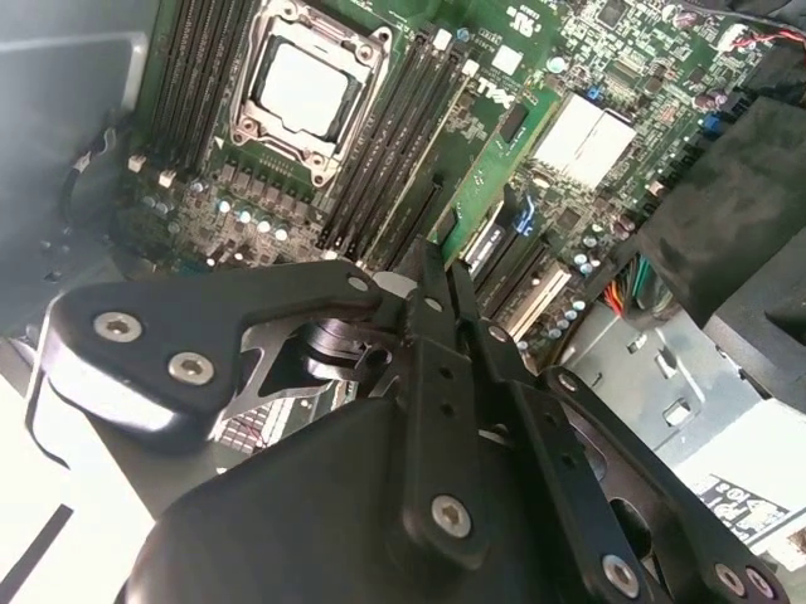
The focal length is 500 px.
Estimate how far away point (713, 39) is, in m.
0.266
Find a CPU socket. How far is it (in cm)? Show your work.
Pixel: (311, 74)
Opposite edges: (241, 74), (368, 112)
Size in pixels = √((368 − 241)² + (112 − 74)²) = 133 px
True size ≈ 7.6 cm
Distance from the camera = focal length × true size ÷ size in pixels = 500 × 7.6 ÷ 133 = 28.6 cm
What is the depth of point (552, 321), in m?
0.362
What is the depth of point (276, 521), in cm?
6.2
